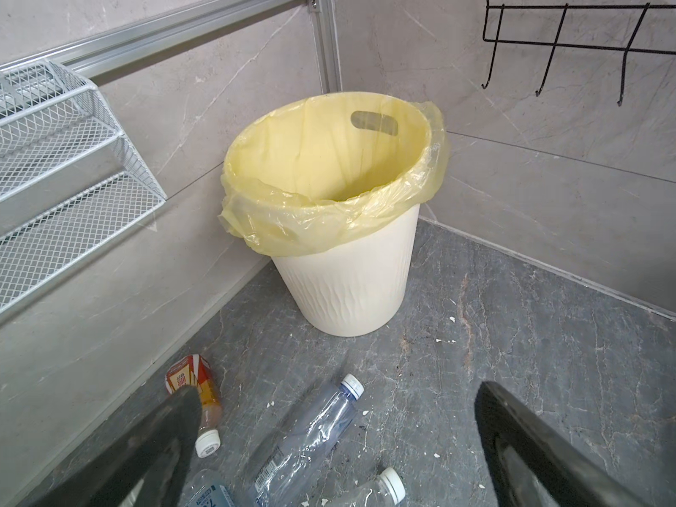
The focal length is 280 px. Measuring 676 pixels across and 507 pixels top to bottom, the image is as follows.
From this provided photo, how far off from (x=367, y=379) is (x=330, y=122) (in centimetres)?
39.8

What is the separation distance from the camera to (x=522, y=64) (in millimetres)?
408

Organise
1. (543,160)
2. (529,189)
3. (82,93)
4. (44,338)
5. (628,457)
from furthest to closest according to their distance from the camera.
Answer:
(529,189) > (543,160) > (44,338) > (628,457) > (82,93)

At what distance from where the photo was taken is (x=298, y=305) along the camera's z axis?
0.52m

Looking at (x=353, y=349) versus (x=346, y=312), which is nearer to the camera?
(x=346, y=312)

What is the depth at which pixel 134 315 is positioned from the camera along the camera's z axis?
485 millimetres

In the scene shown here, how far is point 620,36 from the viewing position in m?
0.33

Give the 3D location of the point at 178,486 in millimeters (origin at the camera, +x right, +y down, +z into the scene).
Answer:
(-47, 64, 86)

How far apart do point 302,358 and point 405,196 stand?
0.34 meters

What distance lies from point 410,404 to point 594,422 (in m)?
0.24

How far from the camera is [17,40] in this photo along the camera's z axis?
27.8cm

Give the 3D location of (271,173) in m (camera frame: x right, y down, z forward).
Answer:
(-0.110, -0.123, 0.462)

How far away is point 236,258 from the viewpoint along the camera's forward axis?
1.999ft

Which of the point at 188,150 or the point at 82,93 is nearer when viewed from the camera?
the point at 82,93

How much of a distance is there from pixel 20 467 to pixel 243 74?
0.66 meters

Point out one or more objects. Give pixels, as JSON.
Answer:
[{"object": "clear bottle", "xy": [307, 438]}]

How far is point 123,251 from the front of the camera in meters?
0.43

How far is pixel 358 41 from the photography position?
1.773 ft
